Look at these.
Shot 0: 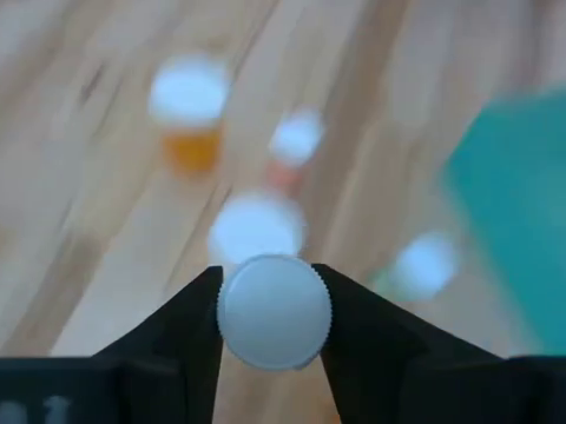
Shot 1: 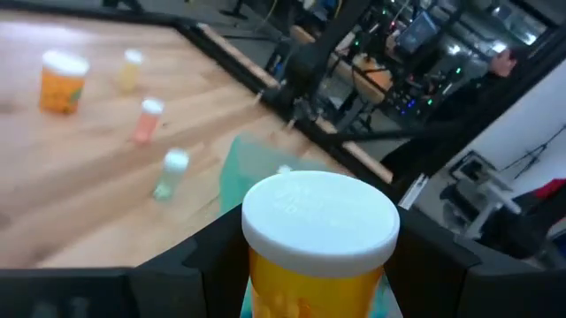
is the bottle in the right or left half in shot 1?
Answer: left
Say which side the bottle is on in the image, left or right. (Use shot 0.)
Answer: left
